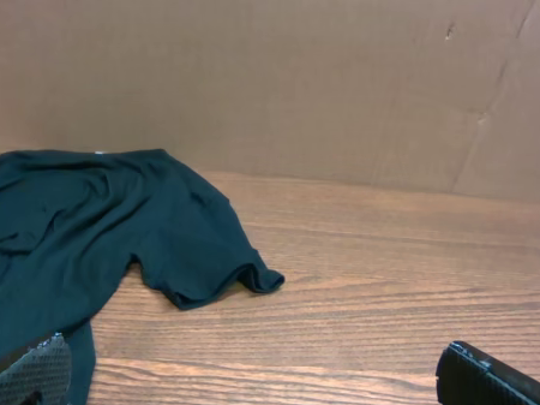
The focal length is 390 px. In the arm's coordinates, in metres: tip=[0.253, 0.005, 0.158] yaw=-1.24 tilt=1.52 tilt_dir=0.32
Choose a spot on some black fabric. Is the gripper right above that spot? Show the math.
Black fabric: pixel (11, 238)
Where the gripper would land: below the picture
Offset right in the picture ≈ -0.216 m
Offset up in the picture ≈ 0.249 m
Picture right, in the arm's axes = (cos(yaw), sin(yaw)) = (cos(-1.24), sin(-1.24)) = (0.325, -0.946)
Picture up, in the arm's axes = (-sin(yaw), cos(yaw)) = (0.946, 0.325)
Move = offset right * picture right + offset up * picture up = -0.216 * (0.325, -0.946) + 0.249 * (0.946, 0.325) = (0.165, 0.285) m
New position = tip + move = (0.253, 0.005) + (0.165, 0.285) = (0.418, 0.290) m
Length of the move = sqrt(0.165^2 + 0.285^2) = 0.329 m
Lined up (within 0.02 m)? 0.329 >= 0.02, so no
